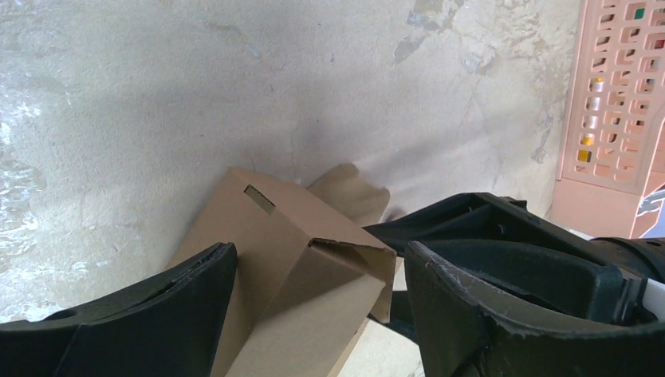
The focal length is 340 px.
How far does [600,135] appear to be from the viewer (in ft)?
1.246

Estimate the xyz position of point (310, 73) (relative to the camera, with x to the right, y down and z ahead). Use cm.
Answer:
(-1.4, -7.2, 21.7)

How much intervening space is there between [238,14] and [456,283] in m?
0.173

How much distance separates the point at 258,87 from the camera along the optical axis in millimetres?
202

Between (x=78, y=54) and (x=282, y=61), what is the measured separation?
0.100 m

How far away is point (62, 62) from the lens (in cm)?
15.3

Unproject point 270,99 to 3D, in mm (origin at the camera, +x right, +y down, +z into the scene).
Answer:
(-37, -54, 208)

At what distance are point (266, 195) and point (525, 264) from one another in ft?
0.394

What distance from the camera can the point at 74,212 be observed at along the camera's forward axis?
0.171m

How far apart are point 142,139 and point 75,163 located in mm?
32

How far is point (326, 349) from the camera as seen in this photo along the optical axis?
15.7 cm

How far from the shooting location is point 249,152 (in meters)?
0.211

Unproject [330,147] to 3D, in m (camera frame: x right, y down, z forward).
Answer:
(-0.001, -0.029, 0.241)

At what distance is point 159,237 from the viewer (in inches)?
7.73

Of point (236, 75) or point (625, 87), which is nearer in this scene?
point (236, 75)

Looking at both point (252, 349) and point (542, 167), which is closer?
point (252, 349)

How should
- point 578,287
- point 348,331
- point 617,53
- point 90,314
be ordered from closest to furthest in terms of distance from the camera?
1. point 90,314
2. point 578,287
3. point 348,331
4. point 617,53

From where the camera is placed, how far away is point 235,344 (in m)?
0.133

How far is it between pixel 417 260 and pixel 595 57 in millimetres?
383

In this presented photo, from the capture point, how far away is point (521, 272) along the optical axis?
0.143 m

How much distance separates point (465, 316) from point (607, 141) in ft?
1.356

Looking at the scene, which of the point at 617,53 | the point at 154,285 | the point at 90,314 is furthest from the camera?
the point at 617,53

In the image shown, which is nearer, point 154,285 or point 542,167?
point 154,285
